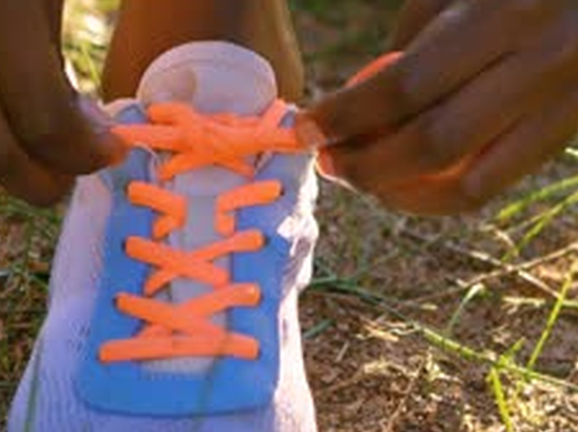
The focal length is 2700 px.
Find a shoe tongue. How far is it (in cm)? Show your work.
Pixel: (204, 183)
Endpoints: (183, 371), (214, 42)
Size in pixels = √((214 − 183)² + (371 − 42)²) = 330 px
Physical size ≈ 14.5 cm
Distance from the camera = focal length × physical size ÷ size in pixels = 2700 × 14.5 ÷ 330 = 118.6 cm
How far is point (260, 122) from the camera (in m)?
1.182
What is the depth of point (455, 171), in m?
1.049
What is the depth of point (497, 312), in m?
1.291
